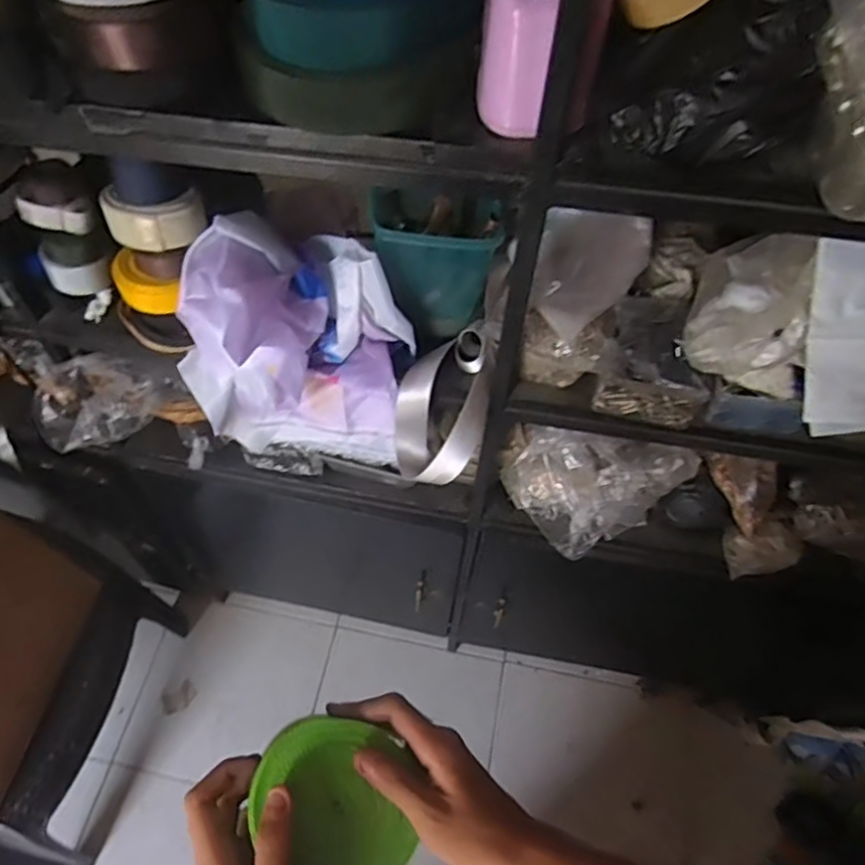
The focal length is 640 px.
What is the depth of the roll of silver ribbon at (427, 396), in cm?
72.8
